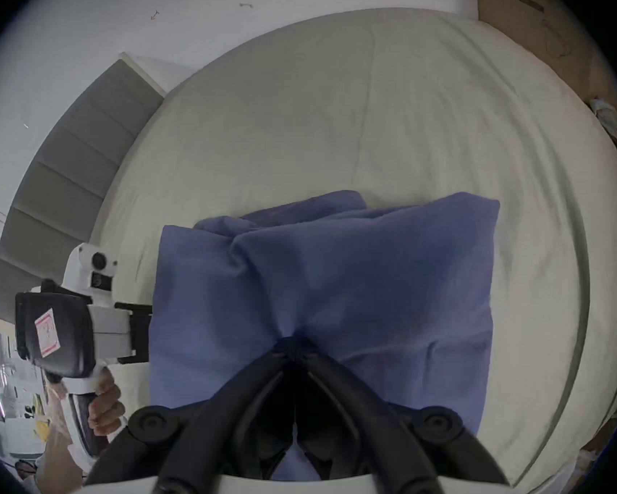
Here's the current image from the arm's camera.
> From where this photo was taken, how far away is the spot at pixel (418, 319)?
9.5 cm
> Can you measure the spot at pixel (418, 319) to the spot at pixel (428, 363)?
2.9 cm
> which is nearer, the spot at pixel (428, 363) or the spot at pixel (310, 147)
The spot at pixel (428, 363)
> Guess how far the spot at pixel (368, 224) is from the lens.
11.4 cm
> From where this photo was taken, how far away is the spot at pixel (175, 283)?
13.3 cm
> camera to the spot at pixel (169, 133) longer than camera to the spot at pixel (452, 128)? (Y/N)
Y
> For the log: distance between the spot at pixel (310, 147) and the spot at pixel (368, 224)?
9.9 cm
